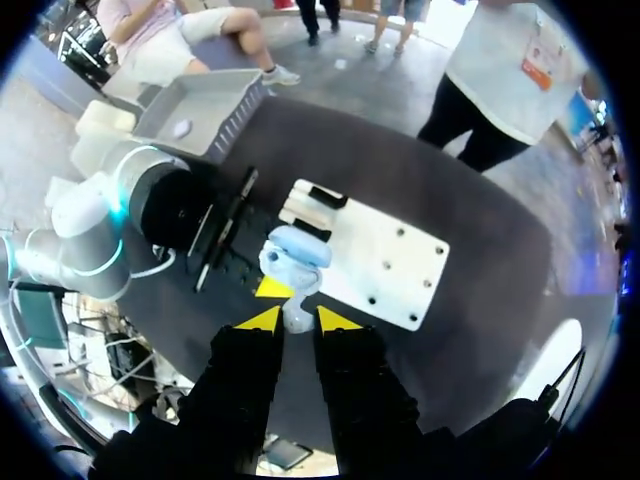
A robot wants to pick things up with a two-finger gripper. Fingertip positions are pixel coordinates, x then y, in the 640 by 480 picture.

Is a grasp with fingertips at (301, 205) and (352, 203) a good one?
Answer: No

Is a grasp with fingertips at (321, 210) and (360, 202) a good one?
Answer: No

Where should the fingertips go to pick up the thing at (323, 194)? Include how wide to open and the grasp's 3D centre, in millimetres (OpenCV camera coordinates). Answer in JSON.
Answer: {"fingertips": [[323, 211], [333, 190]], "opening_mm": 40, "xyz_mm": [34, -53, 344]}

